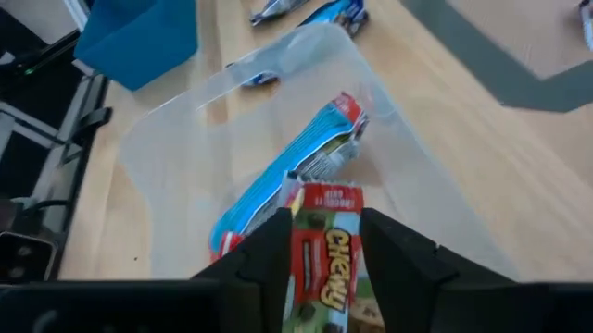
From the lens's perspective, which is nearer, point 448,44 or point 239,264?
point 239,264

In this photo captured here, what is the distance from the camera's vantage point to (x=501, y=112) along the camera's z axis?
17.8 centimetres

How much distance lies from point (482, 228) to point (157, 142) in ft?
0.932

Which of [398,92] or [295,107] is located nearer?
[398,92]

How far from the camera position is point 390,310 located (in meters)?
0.082

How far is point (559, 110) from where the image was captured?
165mm

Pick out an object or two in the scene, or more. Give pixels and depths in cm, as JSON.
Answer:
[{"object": "red Chewy bar", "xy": [321, 259], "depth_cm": 10.6}]

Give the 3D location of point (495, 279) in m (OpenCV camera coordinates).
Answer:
(0.040, 0.022, 0.060)

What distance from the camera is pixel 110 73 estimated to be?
0.350m

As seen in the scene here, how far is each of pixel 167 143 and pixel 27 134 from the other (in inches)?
97.30

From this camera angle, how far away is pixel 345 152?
6.42 inches

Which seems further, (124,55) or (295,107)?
(124,55)

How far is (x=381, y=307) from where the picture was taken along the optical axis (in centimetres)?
8.8

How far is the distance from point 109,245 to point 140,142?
0.111 meters

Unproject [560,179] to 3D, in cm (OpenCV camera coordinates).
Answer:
(13.0, 0.6, 14.9)

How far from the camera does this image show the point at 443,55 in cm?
21.5

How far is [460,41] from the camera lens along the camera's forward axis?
0.216m

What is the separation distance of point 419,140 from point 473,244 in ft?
0.229
